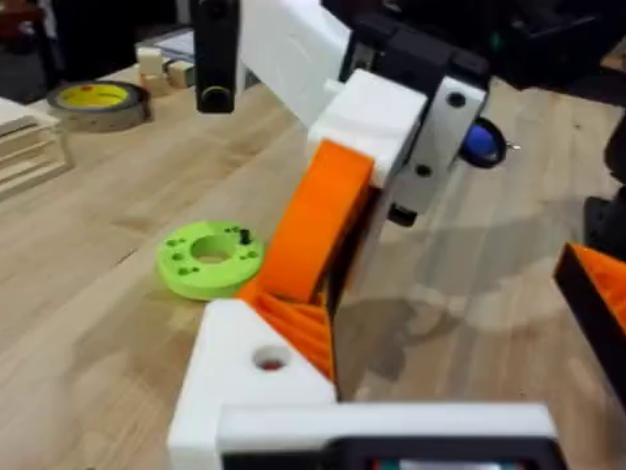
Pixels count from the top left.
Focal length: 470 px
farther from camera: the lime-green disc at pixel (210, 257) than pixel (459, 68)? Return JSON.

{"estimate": true}

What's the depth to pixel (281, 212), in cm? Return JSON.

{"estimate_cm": 48.8}

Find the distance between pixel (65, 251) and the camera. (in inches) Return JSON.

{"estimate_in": 16.5}

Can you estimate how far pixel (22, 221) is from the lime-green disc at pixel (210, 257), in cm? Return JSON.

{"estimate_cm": 18.1}

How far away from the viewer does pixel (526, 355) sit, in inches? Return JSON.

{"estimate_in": 14.1}

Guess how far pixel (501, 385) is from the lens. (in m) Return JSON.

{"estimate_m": 0.335}

